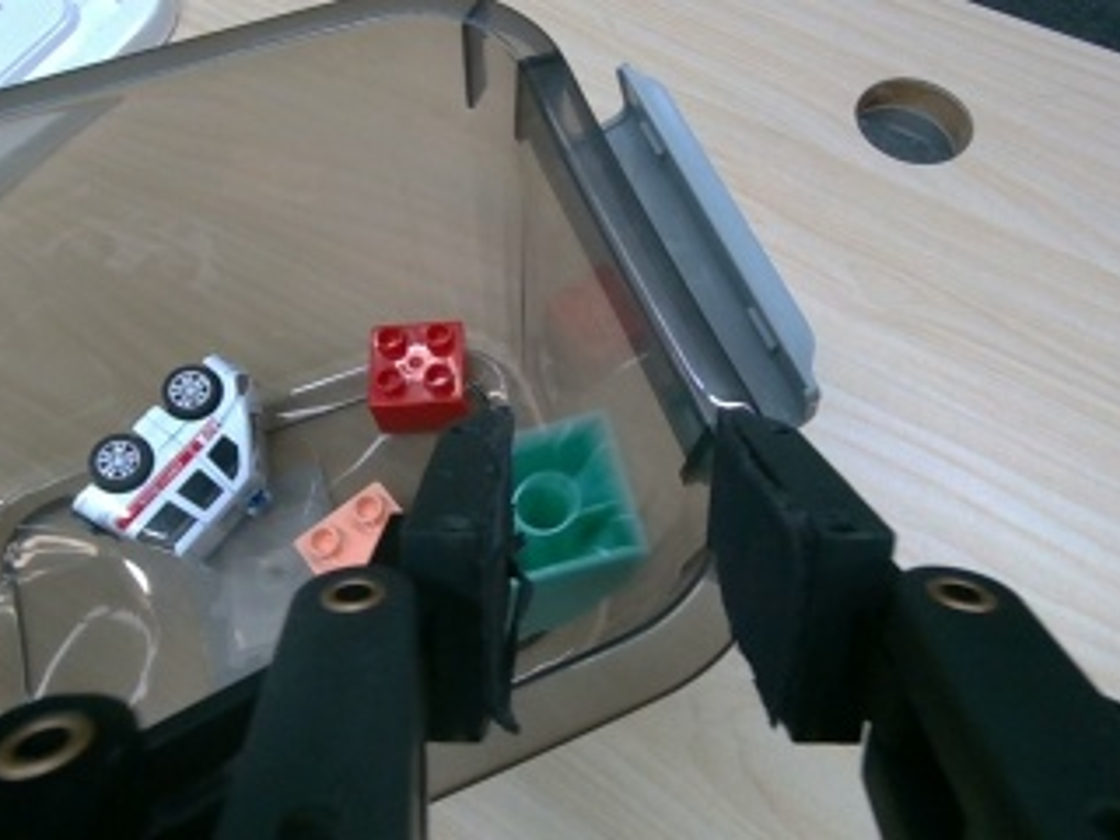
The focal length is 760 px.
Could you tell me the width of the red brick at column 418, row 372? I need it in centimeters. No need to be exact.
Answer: About 3 centimeters.
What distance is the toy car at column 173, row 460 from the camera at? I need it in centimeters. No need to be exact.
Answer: Roughly 22 centimeters.
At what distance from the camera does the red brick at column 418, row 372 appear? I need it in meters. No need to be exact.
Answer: 0.25 meters or so.
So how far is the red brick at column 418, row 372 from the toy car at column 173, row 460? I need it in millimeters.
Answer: Around 79 millimeters, point to point.
